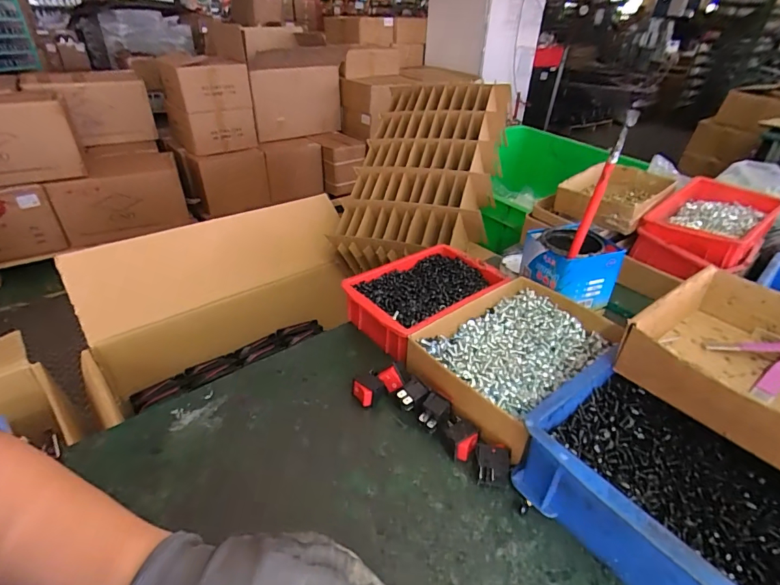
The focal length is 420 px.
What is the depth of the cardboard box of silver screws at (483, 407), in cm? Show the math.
Endpoints: (597, 311), (488, 442)
Real size ≈ 19.5 cm
Apparent size = √((597 - 488)² + (442 - 311)²) = 170 px
Distance from the camera = focal length · real size / apparent size = 420 · 19.5 / 170 = 48.2 cm
